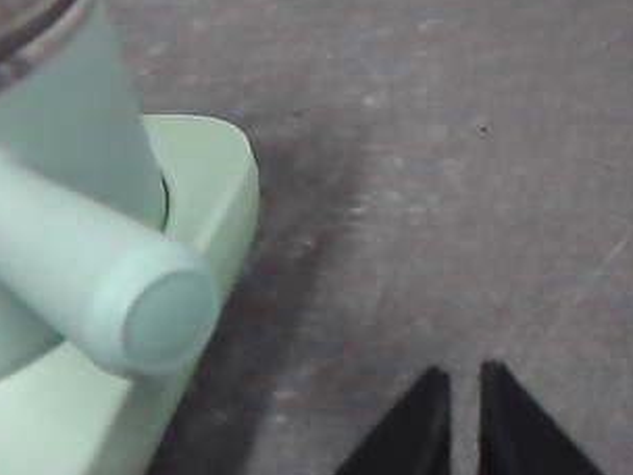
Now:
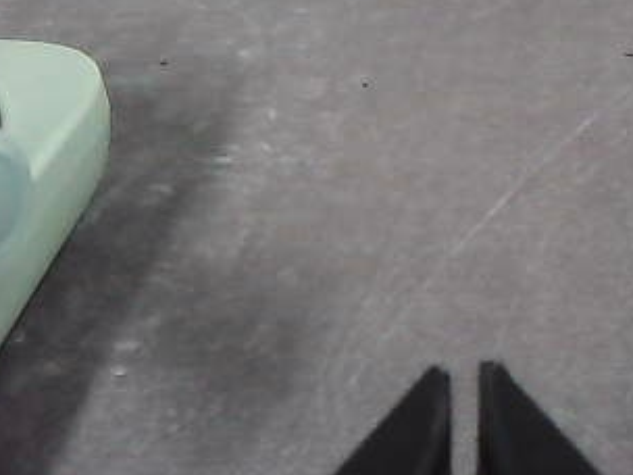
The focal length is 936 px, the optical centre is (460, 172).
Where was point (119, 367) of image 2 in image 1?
[279, 416]
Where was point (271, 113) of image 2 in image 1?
[398, 162]
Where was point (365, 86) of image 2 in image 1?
[483, 130]
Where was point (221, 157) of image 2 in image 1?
[355, 208]
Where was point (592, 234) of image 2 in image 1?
out of view
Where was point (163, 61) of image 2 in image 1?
[296, 112]
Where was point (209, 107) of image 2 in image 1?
[341, 157]
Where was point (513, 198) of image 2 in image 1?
[630, 243]
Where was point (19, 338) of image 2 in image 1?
[193, 389]
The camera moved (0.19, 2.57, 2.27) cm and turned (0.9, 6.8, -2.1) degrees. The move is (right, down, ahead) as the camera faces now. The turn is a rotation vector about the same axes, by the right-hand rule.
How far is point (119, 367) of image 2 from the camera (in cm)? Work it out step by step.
In image 1: (279, 416)
Lens distortion: small
With the camera's turn undone = (279, 416) rotated by (-0.9, -6.8, 2.1) degrees = (150, 431)
Disparity in y = 431 − 367 = 64 px
Pixels from centre = 431 − 172 = 259 px
Depth = (focal length × move down − pixels from centre × move ahead) ÷ disparity = (936 × 2.57 − 259 × 2.27) ÷ 64 = (2405.52 − 587.93) ÷ 64 = 1817.59 ÷ 64 = 28.4 cm
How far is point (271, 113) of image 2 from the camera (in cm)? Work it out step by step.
In image 1: (398, 162)
Lens distortion: small
With the camera's turn undone = (398, 162) rotated by (-0.9, -6.8, 2.1) degrees = (285, 172)
Disparity in y = 172 − 113 = 59 px
Pixels from centre = 172 − 172 = 0 px
Depth = (focal length × move down − pixels from centre × move ahead) ÷ disparity = (936 × 2.57 − 0 × 2.27) ÷ 59 = (2405.52 − 0) ÷ 59 = 2405.52 ÷ 59 = 40.8 cm
